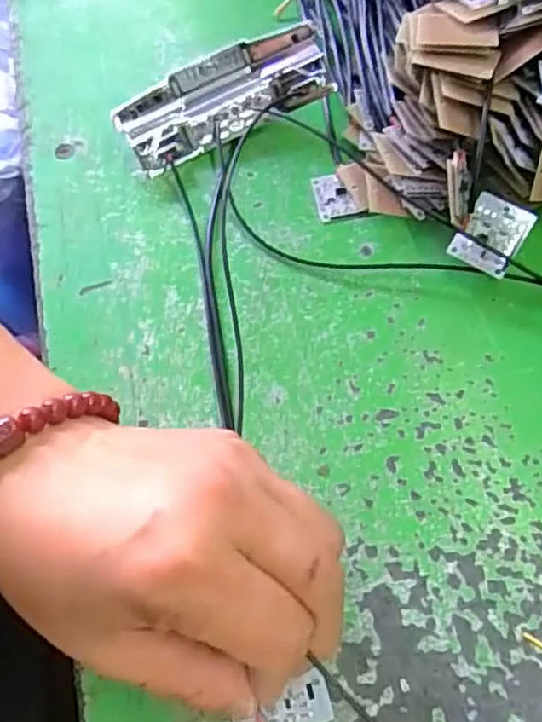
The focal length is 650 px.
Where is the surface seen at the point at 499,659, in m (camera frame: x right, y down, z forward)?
(0.077, 0.100, 0.216)

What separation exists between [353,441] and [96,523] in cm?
10.6

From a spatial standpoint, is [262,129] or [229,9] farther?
[229,9]

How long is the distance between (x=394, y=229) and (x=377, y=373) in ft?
0.225

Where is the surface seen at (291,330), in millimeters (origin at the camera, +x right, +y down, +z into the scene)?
(8, -13, 271)

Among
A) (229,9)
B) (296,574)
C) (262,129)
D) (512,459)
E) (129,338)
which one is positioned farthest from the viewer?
(229,9)

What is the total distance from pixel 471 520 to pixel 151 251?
0.175 metres

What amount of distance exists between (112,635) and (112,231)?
178 mm

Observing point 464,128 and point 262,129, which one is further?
point 262,129

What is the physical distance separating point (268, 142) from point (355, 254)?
7.5 centimetres

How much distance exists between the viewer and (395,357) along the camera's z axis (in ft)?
0.867

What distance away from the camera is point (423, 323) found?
0.269 meters

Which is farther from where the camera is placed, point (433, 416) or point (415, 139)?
point (415, 139)

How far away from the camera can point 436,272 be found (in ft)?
0.900

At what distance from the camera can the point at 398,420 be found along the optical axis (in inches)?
9.97

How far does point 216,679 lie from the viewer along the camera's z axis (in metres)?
0.197

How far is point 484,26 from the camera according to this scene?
26.8cm

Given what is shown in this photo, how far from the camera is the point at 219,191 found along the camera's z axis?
30.5cm

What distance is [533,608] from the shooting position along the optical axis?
0.725ft

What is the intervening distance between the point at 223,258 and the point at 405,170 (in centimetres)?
8.7

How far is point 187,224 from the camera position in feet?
0.978

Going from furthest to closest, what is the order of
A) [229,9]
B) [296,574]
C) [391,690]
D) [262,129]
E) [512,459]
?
1. [229,9]
2. [262,129]
3. [512,459]
4. [391,690]
5. [296,574]

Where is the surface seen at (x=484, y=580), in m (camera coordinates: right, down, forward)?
(0.075, 0.077, 0.227)
